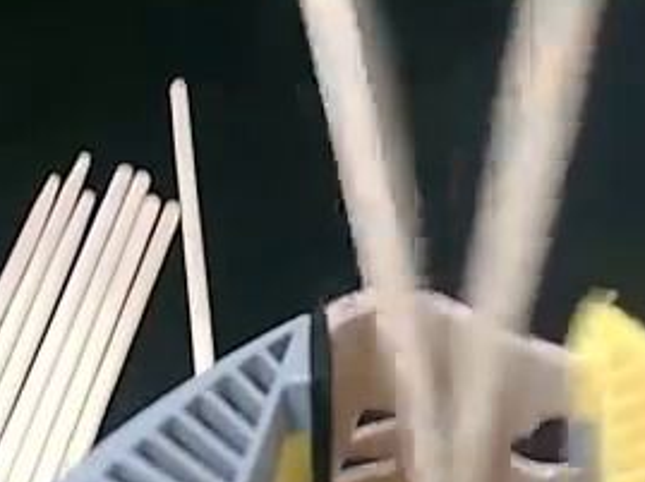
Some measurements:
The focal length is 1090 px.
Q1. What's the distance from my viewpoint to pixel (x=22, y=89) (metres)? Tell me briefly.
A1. About 0.368m.

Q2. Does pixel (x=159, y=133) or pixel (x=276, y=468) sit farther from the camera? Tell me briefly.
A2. Farther: pixel (x=159, y=133)

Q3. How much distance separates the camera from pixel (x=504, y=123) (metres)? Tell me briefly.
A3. I'd say 0.395m.

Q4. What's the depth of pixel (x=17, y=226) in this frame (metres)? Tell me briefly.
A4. About 0.337m.

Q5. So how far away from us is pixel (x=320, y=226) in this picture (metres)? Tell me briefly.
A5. Roughly 0.354m from the viewpoint.

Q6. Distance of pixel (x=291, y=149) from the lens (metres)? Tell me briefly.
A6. About 0.371m.

